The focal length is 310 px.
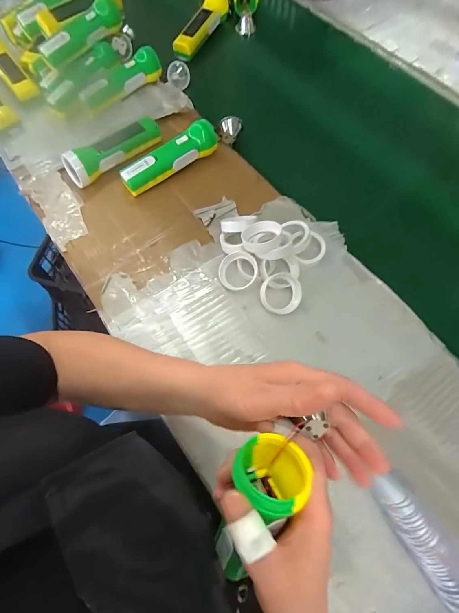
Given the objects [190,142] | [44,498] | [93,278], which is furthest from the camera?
[190,142]

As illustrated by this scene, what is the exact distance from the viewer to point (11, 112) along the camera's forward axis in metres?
0.555

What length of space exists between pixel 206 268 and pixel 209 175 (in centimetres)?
17.7

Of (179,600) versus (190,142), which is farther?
(190,142)

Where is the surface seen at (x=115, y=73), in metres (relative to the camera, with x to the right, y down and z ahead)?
(-0.219, -0.423, 0.603)

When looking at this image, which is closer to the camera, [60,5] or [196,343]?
[196,343]

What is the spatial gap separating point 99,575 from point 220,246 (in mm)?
388

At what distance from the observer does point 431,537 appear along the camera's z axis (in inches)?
12.39

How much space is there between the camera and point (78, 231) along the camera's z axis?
479mm

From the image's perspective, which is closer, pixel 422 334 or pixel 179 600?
pixel 179 600

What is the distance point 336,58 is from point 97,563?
44.05 inches

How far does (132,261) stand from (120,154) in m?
0.191

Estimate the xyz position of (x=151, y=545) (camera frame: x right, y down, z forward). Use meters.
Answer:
(-0.055, 0.163, 0.195)

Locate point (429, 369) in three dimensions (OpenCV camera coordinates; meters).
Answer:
(0.243, 0.083, 0.407)

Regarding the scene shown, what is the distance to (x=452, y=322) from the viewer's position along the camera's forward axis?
51.7 cm

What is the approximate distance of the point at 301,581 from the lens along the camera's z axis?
188 mm

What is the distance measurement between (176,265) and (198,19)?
2.015 ft

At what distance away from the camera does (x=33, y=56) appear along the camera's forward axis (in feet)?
1.981

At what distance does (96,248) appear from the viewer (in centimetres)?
46.4

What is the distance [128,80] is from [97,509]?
69.0cm

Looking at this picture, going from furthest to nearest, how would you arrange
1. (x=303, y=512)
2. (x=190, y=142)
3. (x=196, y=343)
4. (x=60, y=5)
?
1. (x=60, y=5)
2. (x=190, y=142)
3. (x=196, y=343)
4. (x=303, y=512)

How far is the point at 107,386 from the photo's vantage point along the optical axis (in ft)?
0.943

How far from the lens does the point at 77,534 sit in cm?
16.7
